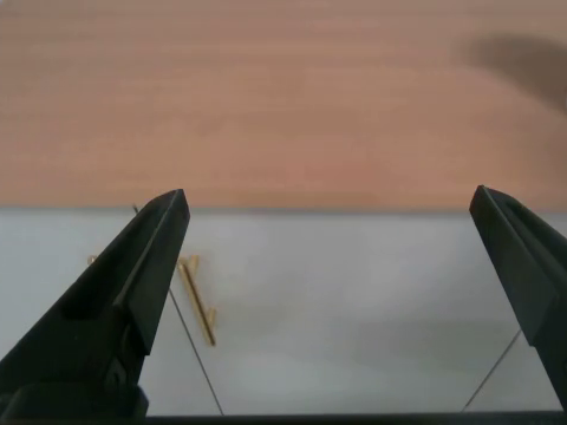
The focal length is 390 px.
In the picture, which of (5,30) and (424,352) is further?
(5,30)

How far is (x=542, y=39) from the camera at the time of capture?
1.644 feet

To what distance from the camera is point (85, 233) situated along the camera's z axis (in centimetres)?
32.8

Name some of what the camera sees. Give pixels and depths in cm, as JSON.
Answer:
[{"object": "pale cabinet fronts", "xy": [340, 307], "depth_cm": 39.7}, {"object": "brass handle", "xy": [199, 301], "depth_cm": 39.4}]

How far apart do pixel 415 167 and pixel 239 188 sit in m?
0.14

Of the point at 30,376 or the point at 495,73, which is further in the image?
the point at 495,73

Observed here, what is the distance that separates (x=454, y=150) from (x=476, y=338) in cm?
25.3

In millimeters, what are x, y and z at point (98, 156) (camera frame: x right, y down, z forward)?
(-156, -48, 332)

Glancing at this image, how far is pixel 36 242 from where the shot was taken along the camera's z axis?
1.118 feet

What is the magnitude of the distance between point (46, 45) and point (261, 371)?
547mm

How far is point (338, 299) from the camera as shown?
1.265 ft

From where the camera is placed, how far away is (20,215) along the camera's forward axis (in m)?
0.32

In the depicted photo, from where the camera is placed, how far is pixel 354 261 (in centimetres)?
33.8

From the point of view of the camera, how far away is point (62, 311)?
8.2cm

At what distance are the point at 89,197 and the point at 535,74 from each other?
1.548 ft

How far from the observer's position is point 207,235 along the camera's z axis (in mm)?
320

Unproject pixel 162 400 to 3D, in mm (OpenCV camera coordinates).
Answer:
(-202, 316, 643)

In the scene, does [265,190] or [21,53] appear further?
[21,53]
